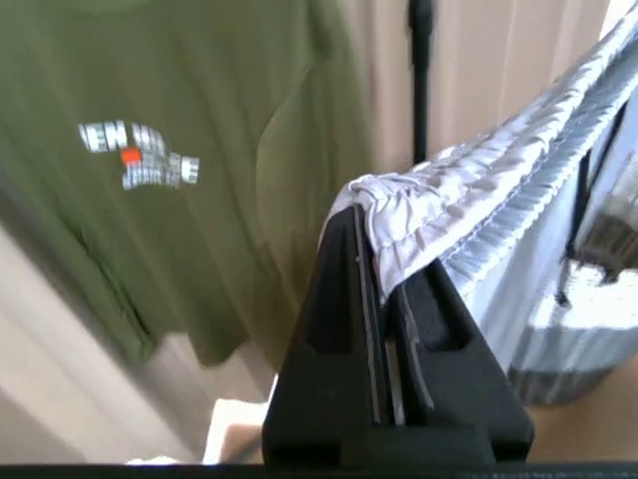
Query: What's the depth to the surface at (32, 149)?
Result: Around 46.1 centimetres
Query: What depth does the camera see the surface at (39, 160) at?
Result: Around 47.1 centimetres
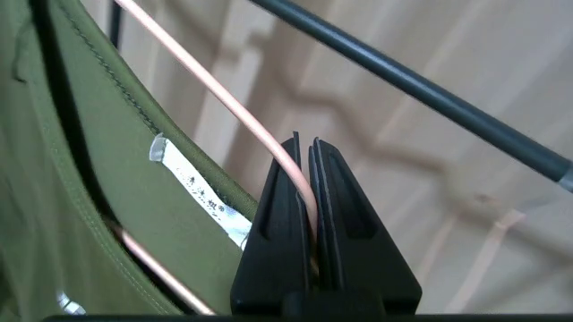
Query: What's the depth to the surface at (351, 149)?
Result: Around 52.2 centimetres
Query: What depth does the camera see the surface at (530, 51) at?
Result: Around 36.8 centimetres
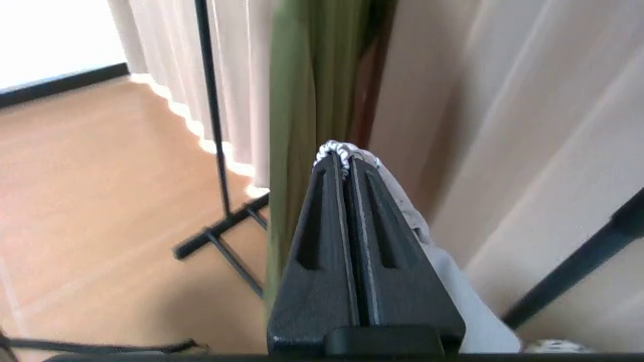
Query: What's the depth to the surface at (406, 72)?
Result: Around 53.7 centimetres
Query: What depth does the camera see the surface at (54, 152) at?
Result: Around 124.8 centimetres
